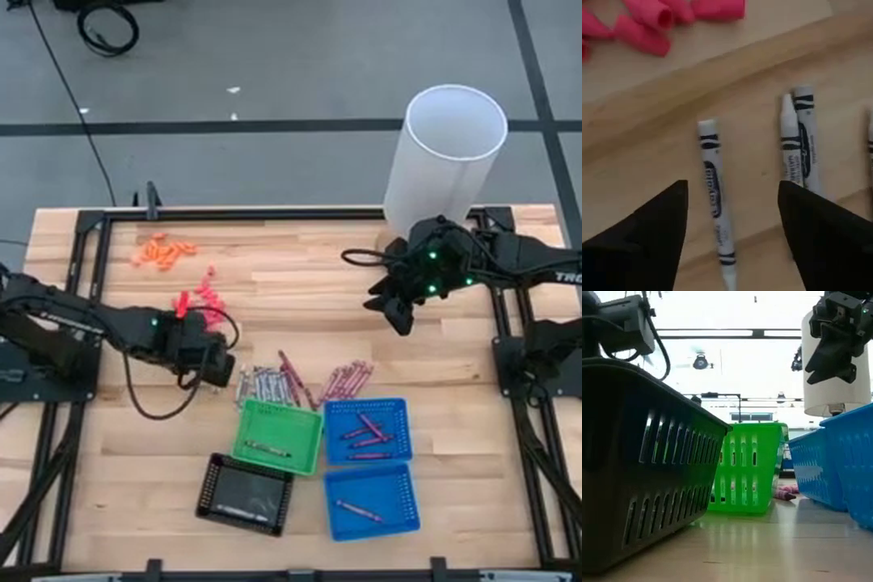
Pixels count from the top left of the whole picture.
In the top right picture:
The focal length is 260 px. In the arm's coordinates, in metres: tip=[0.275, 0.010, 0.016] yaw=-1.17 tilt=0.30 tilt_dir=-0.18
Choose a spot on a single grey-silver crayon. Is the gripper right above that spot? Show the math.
Single grey-silver crayon: at (715, 198)
Where the gripper would land: (724, 181)
Error right in the picture ~ -0.005 m
Error up in the picture ~ -0.009 m
Picture right, in the arm's axes = (cos(yaw), sin(yaw)) = (cos(-1.17), sin(-1.17)) = (0.390, -0.921)
Picture up, in the arm's axes = (-sin(yaw), cos(yaw)) = (0.921, 0.390)
Move = error right * picture right + error up * picture up = -0.005 * (0.390, -0.921) + (-0.009) * (0.921, 0.390) = (-0.010, 0.001) m
Goal = tip + move = (0.275, 0.010) + (-0.010, 0.001) = (0.265, 0.011) m
Distance to move = sqrt((-0.010)**2 + 0.001**2) = 0.010 m
Lined up (within 0.02 m)? 0.010 < 0.02, so yes
